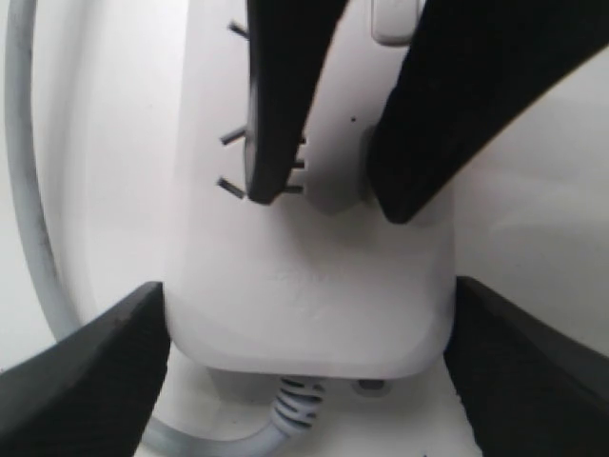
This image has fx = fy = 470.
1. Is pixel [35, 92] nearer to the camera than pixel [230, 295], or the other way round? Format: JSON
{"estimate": "pixel [230, 295]"}
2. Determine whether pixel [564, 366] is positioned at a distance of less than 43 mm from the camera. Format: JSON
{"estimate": false}
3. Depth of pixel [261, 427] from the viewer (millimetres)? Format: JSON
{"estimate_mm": 132}
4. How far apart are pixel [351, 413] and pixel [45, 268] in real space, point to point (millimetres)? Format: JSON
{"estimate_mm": 95}
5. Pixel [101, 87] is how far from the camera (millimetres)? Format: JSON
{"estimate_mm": 149}
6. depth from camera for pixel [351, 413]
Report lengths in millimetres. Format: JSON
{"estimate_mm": 131}
